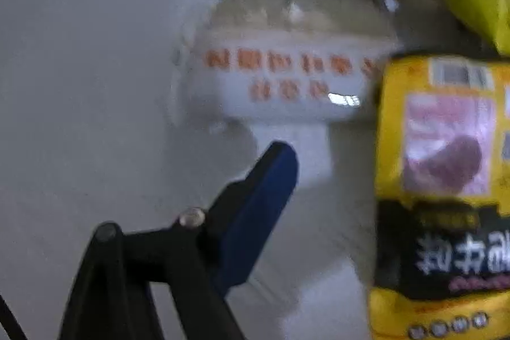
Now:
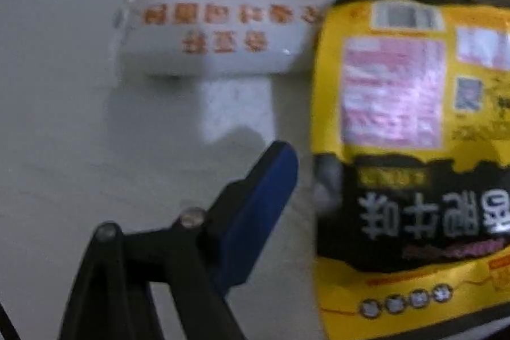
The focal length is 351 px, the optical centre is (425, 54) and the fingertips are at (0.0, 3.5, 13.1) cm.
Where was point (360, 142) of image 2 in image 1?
[420, 189]
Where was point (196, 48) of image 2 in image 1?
[261, 95]
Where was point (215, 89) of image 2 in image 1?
[275, 132]
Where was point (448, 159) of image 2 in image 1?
[494, 204]
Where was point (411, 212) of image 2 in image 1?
[461, 249]
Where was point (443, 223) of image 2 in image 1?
[488, 259]
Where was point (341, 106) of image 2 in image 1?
[404, 157]
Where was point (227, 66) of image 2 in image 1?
[291, 113]
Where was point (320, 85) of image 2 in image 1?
[384, 137]
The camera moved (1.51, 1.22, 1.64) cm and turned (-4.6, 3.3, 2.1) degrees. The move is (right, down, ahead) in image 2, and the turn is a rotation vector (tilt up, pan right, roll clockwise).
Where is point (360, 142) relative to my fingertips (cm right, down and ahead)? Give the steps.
Same point in image 1: (420, 189)
Lens distortion: small
Without the rotation = (420, 189) rotated by (4.6, -3.3, -2.1) degrees = (404, 158)
Shift in x = 404 - 360 = 44 px
Pixels from centre = 404 - 425 = -21 px
Depth = (focal length * move right - pixels from centre * move ahead) / shift = (351 * 1.51 - (-21) * 1.64) / 44 = (530.01 - (-34.44)) / 44 = 564.45 / 44 = 12.8 cm
Right of the camera = (x - centre x) * depth / focal length = (360 - 425) * 12.8 / 351 = -2.4 cm
Down from the camera = (y - centre y) * depth / focal length = (142 - 54) * 12.8 / 351 = 3.2 cm
Offset = (right, down, depth) - fingertips = (-2.4, 3.2, 12.8) - (0.0, 3.5, 13.1) = (-2.4, -0.3, -0.3) cm
Between the fingers? maybe
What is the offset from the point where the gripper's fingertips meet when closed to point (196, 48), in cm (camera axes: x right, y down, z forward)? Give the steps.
Same point in image 1: (261, 95)
Lens distortion: too large to triangulate
Estimated depth ~ 12.4 cm
Right of the camera ~ -9.6 cm
Down from the camera ~ -0.2 cm
Offset = (right, down, depth) - fingertips = (-9.6, -0.2, 12.4) - (0.0, 3.5, 13.1) = (-9.6, -3.7, -0.7) cm
Between the fingers? no
